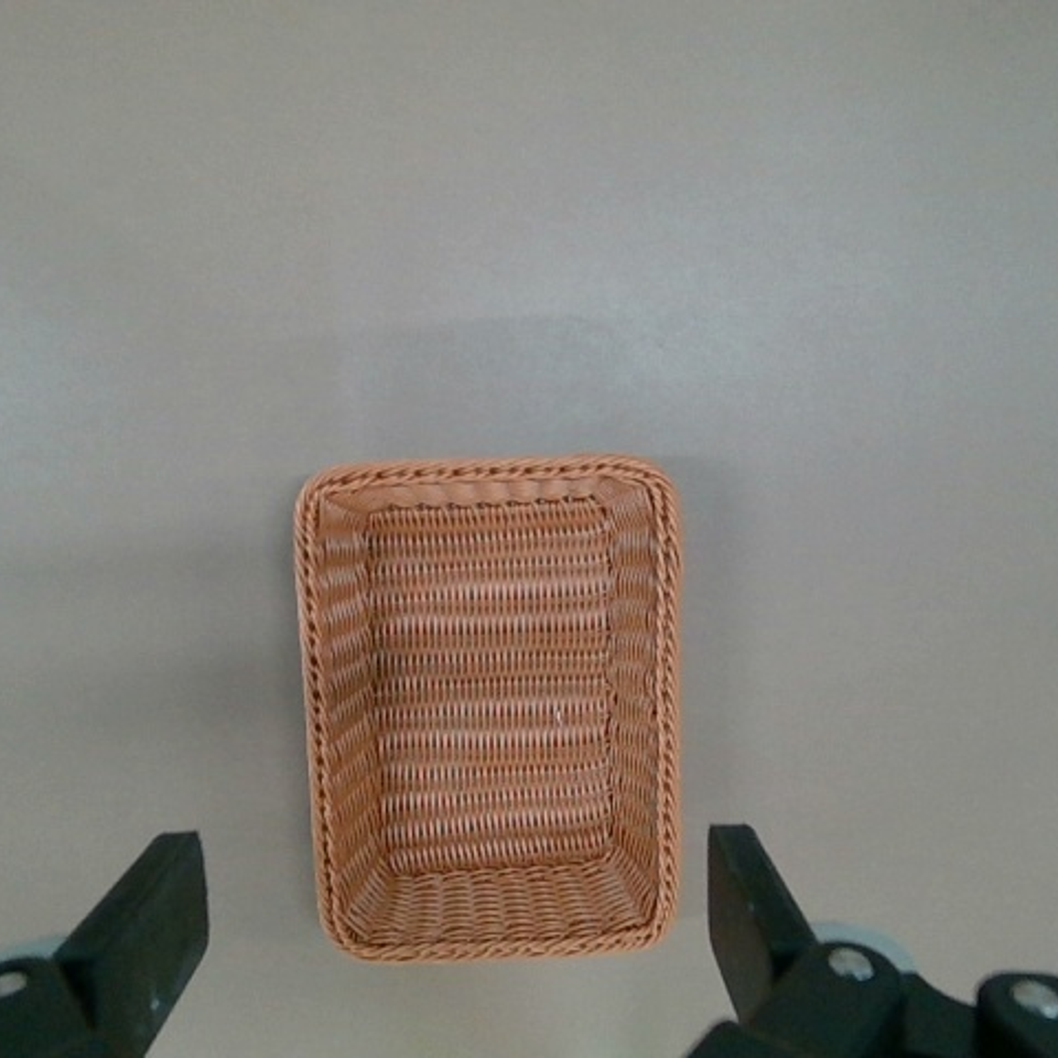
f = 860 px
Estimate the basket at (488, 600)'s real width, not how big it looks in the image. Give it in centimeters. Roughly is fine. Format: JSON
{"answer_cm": 24}
